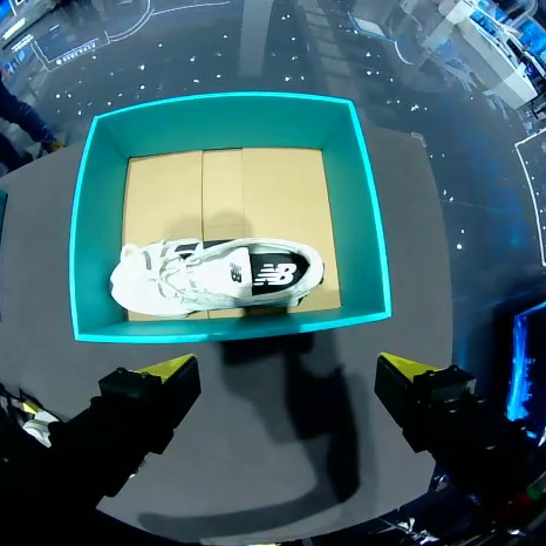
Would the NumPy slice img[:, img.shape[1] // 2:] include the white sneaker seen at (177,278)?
No

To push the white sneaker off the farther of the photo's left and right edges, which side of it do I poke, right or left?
Left

